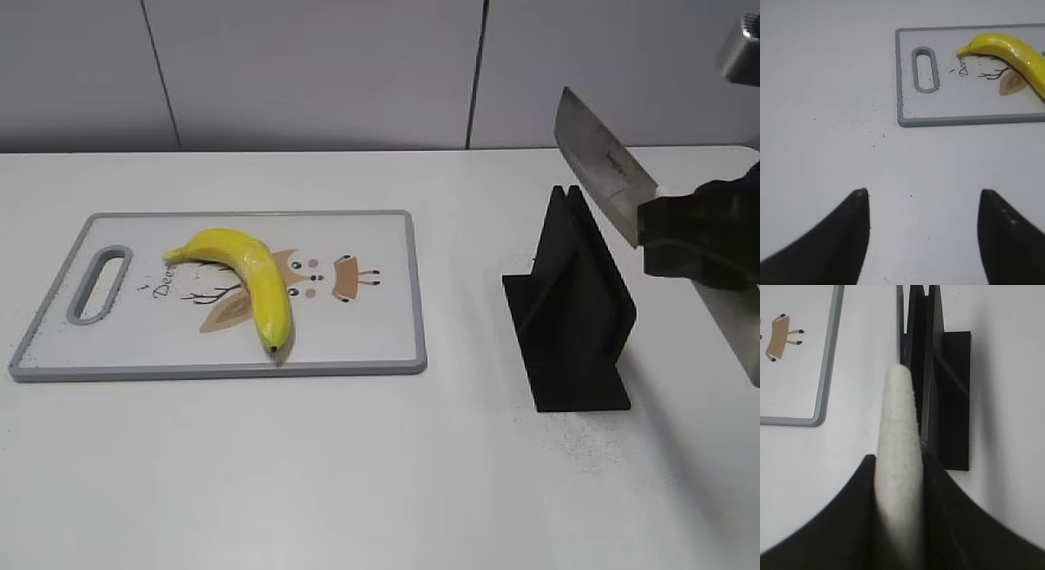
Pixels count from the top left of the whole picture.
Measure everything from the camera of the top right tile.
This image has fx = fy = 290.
<question>Is the board at pixel column 905, row 90 on the left or right of the gripper as seen in the photo? Tell me briefly.</question>
<answer>Confirmed: left.</answer>
<question>how far forward along the gripper's axis is the board at pixel column 905, row 90 relative to the finger tips
No need to be exact. Tell me briefly.</question>
<answer>The board at pixel column 905, row 90 is 358 millimeters ahead.</answer>
